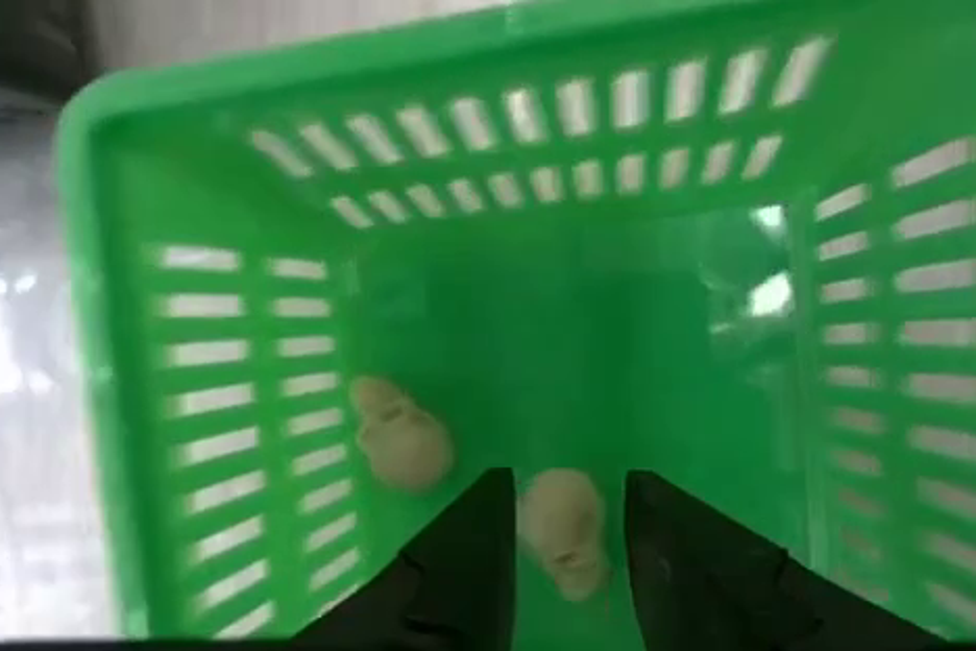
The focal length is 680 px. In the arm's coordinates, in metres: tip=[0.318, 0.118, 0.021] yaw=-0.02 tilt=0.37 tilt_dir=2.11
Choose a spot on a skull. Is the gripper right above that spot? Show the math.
Skull: at (564, 531)
Spot straight below the gripper: (584, 480)
Error right in the picture ≈ -0.003 m
Error up in the picture ≈ -0.009 m
Picture right, in the arm's axes = (cos(yaw), sin(yaw)) = (cos(-0.02), sin(-0.02)) = (1.000, -0.020)
Picture up, in the arm's axes = (-sin(yaw), cos(yaw)) = (0.020, 1.000)
Move = error right × picture right + error up × picture up = -0.003 × (1.000, -0.020) + (-0.009) × (0.020, 1.000) = (-0.003, -0.009) m
Goal = tip + move = (0.318, 0.118) + (-0.003, -0.009) = (0.315, 0.109) m
Length of the move = √((-0.003)² + (-0.009)²) = 0.009 m
Lined up (within 0.02 m)? 0.009 < 0.02, so yes
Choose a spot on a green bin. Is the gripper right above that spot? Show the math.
Green bin: at (883, 397)
Spot straight below the gripper: (584, 480)
Error right in the picture ≈ 0.047 m
Error up in the picture ≈ 0.017 m
Picture right, in the arm's axes = (cos(yaw), sin(yaw)) = (cos(-0.02), sin(-0.02)) = (1.000, -0.020)
Picture up, in the arm's axes = (-sin(yaw), cos(yaw)) = (0.020, 1.000)
Move = error right × picture right + error up × picture up = 0.047 × (1.000, -0.020) + 0.017 × (0.020, 1.000) = (0.047, 0.016) m
Goal = tip + move = (0.318, 0.118) + (0.047, 0.016) = (0.365, 0.134) m
Length of the move = √(0.047² + 0.016²) = 0.050 m
Lined up (within 0.02 m)? 0.050 ≥ 0.02, so no
